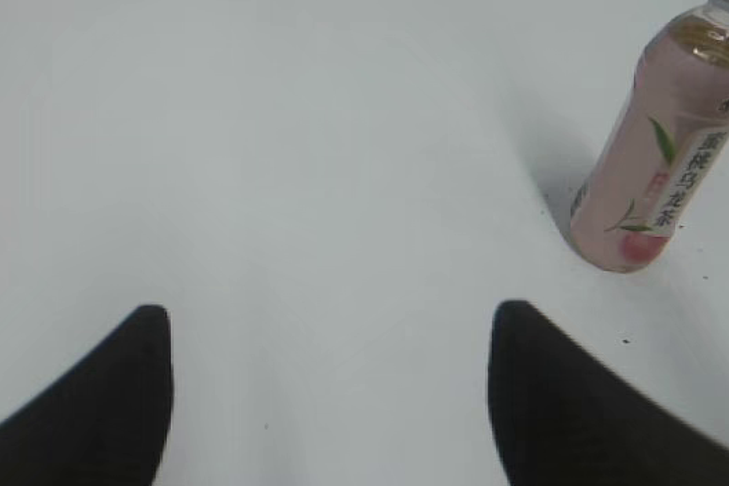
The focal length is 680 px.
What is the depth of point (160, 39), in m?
0.64
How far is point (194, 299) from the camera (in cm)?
43.0
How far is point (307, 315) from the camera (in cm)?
42.5
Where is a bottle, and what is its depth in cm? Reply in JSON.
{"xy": [695, 87], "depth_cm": 36.2}
